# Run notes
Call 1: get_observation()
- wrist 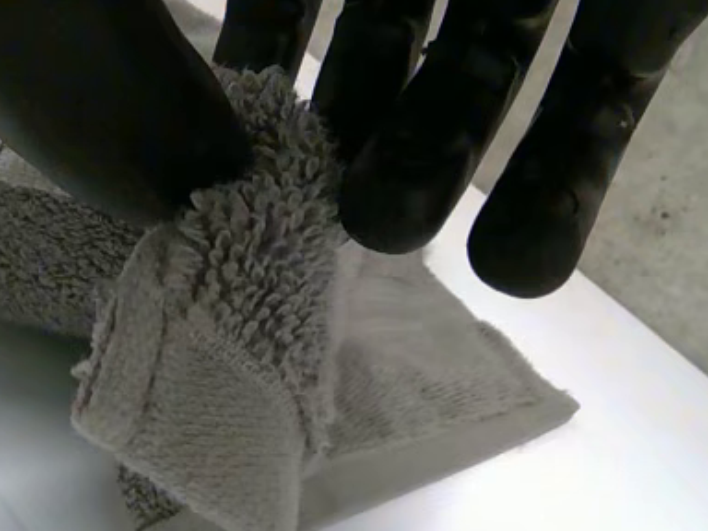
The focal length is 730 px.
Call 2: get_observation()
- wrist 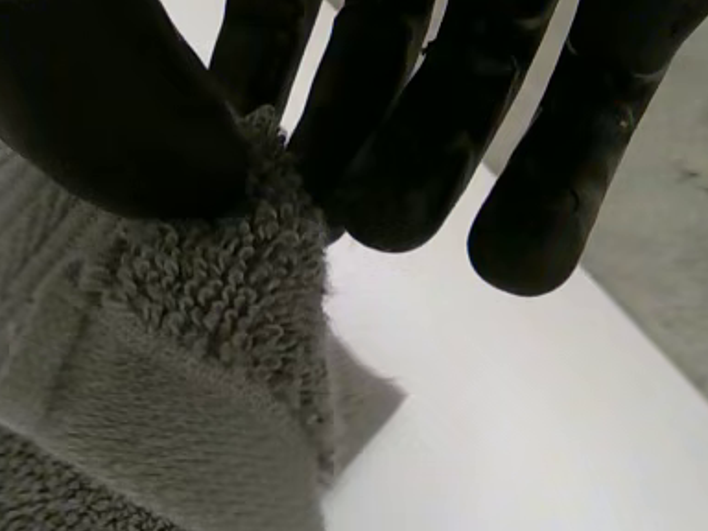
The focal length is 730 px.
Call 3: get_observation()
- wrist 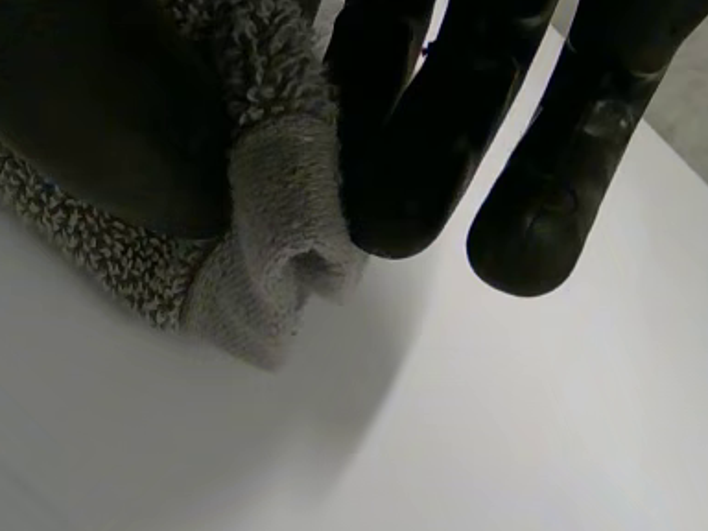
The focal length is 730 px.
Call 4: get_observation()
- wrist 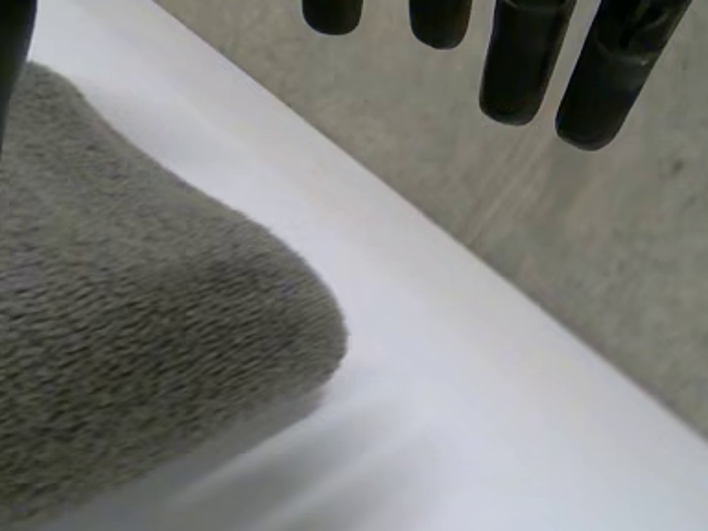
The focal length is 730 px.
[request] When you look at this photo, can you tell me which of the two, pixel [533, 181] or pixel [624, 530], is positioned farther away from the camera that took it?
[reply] pixel [533, 181]
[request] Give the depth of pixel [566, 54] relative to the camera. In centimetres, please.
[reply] 60.3 centimeters
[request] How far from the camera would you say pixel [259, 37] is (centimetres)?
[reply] 74.6 centimeters
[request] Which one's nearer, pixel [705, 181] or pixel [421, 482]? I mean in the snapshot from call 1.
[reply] pixel [421, 482]
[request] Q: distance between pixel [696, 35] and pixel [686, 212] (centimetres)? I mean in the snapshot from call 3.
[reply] 14.2 centimeters
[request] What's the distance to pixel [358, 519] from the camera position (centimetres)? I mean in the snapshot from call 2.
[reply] 30.8 centimeters
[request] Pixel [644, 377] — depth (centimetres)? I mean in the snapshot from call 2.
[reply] 56.0 centimeters
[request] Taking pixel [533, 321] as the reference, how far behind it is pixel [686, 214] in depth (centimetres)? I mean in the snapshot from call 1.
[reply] 10.4 centimeters
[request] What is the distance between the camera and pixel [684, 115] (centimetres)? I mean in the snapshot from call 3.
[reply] 56.9 centimeters
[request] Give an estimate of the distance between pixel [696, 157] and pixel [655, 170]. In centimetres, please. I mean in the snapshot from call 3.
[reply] 9.9 centimeters
